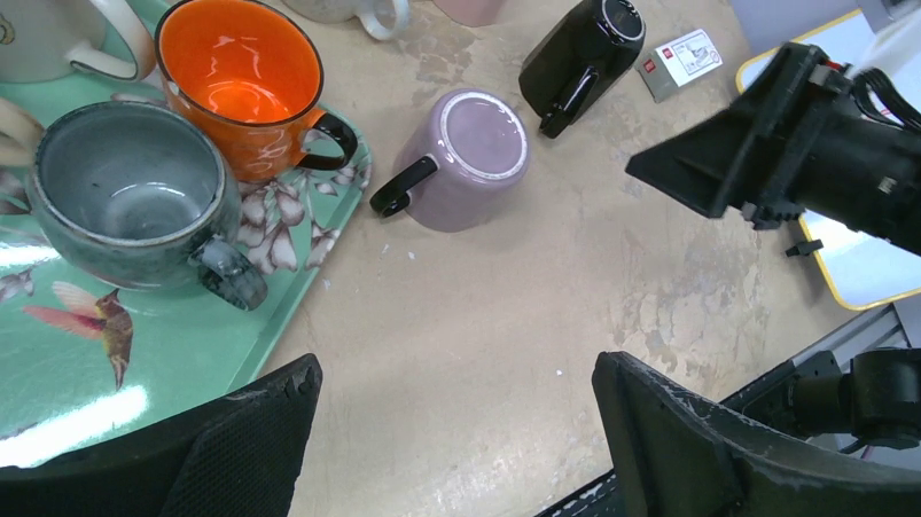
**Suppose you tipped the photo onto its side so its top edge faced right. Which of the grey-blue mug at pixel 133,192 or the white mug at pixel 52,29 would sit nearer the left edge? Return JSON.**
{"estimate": "the grey-blue mug"}

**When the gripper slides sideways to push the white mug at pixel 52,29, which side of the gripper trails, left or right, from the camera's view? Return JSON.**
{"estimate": "right"}

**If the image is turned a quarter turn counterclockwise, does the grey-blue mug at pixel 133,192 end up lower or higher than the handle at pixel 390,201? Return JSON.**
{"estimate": "lower"}

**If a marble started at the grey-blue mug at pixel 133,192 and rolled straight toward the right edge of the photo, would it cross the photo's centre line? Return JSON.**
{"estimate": "yes"}

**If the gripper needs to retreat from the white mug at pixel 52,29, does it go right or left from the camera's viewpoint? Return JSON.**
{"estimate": "right"}

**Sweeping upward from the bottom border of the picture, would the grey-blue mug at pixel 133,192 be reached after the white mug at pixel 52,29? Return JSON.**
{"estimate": "no"}

